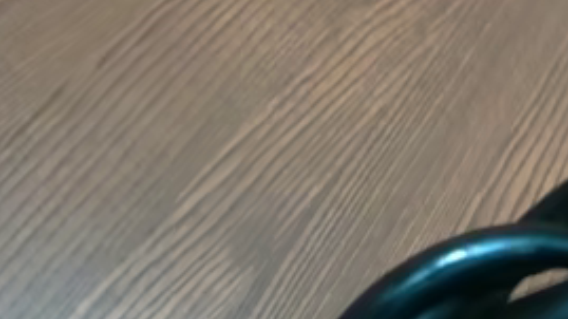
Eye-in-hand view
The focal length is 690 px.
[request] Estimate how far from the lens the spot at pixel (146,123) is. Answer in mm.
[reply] That's 484mm.
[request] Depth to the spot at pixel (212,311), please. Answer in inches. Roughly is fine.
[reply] Looks like 16in.
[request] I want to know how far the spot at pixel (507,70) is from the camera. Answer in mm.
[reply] It's about 579mm away.
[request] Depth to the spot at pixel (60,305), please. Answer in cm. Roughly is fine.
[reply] Its depth is about 39cm.
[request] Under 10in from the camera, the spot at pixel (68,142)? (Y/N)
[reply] N
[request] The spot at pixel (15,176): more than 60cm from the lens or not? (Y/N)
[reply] N
